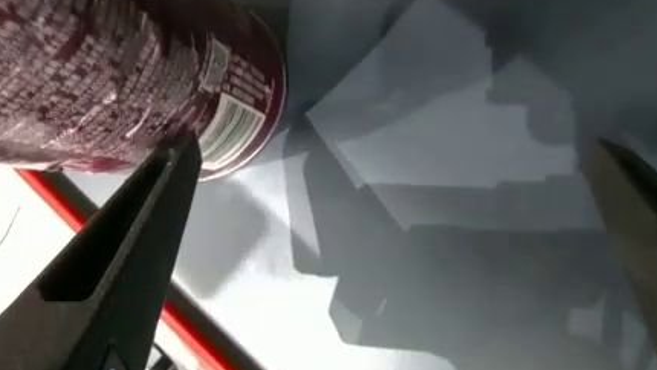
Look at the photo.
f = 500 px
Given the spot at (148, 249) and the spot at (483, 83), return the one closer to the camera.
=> spot at (148, 249)
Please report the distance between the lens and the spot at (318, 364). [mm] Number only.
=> 182
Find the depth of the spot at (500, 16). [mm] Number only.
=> 182
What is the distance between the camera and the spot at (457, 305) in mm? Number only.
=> 176
